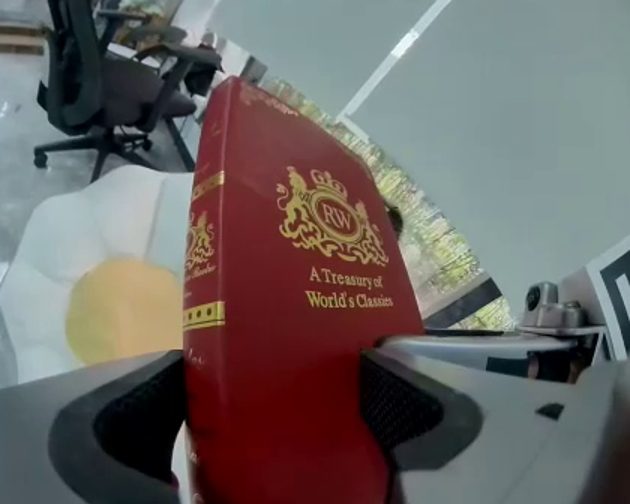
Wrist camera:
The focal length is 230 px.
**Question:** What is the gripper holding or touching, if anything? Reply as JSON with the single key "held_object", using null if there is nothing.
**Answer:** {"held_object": "red book with gold decoration"}

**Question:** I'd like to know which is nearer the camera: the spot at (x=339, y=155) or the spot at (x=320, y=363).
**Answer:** the spot at (x=320, y=363)

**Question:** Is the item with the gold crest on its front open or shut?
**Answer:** It is shut.

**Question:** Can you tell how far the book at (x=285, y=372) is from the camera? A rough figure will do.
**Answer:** 92 millimetres

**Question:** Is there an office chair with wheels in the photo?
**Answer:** Yes, at the upper left.

